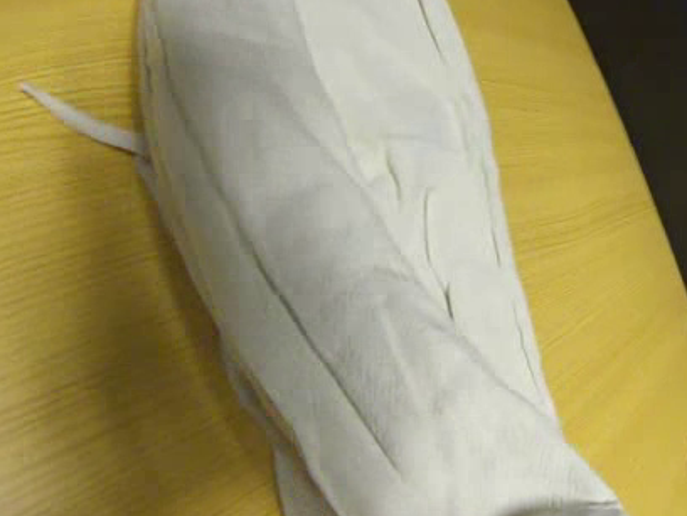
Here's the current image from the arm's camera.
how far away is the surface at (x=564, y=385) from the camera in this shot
0.348 meters
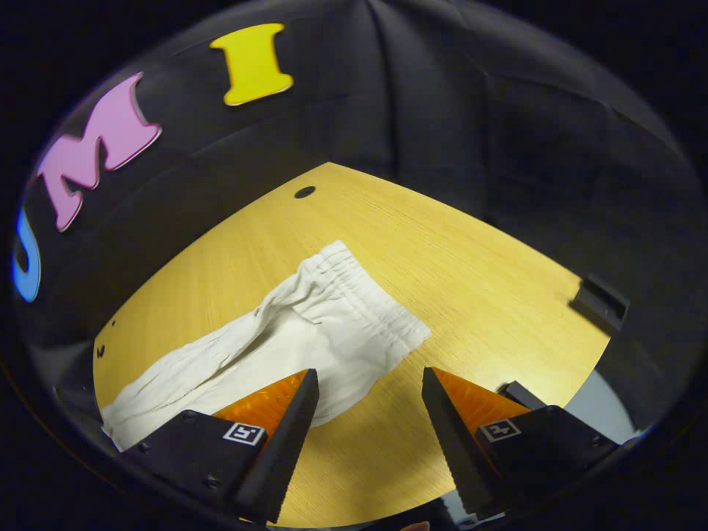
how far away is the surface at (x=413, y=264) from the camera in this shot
0.304 meters
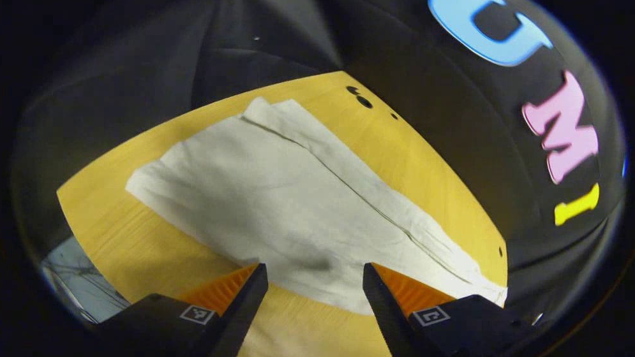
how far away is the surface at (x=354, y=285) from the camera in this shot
0.177 meters
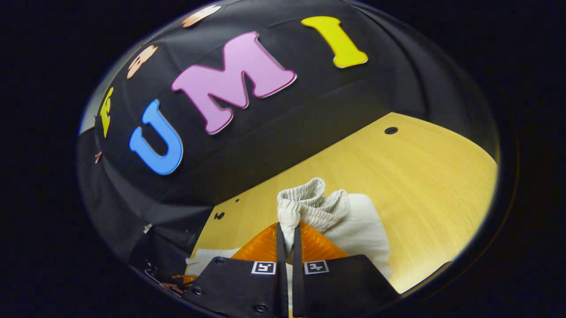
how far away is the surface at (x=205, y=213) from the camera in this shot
0.701 meters
